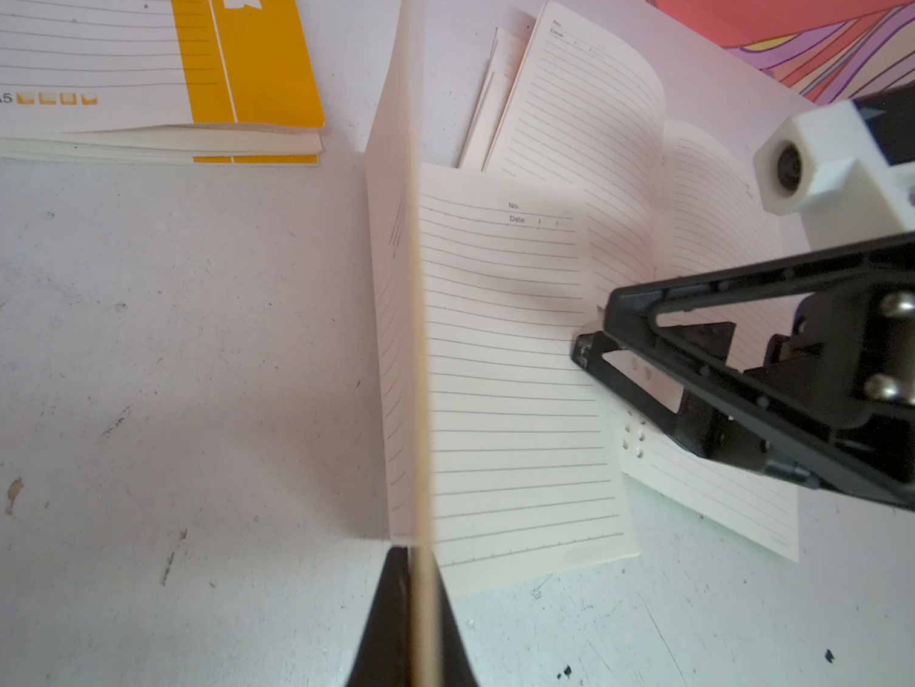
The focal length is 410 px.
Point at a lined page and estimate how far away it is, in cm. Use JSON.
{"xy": [525, 482], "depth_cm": 20.8}
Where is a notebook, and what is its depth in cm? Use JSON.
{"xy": [122, 73], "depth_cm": 18.4}
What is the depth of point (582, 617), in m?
0.202
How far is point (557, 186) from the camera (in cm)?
27.3
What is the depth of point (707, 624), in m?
0.228
